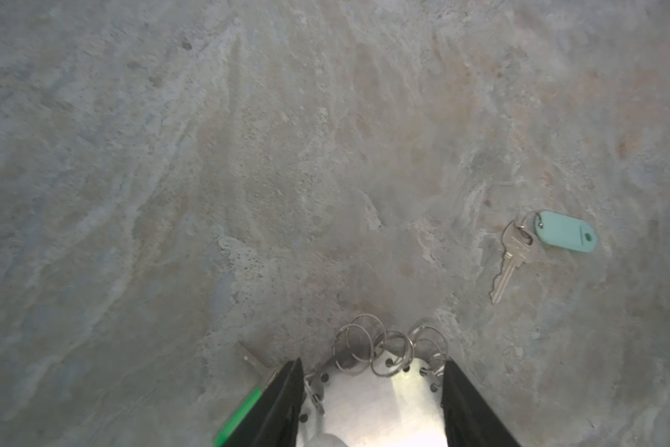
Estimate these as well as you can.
<question>Let's figure out how wide the bright green key tag seen at [560, 230] is. (in mm)</question>
<answer>21 millimeters</answer>
<question>What's the distance to the silver key seen at [515, 238] from the camera position? (in mm)</question>
<answer>175 millimeters</answer>
<question>Compute the norm of the vector from the silver key seen at [515, 238] to the bright green key tag seen at [560, 230]. (in mm)</question>
<answer>34 millimeters</answer>
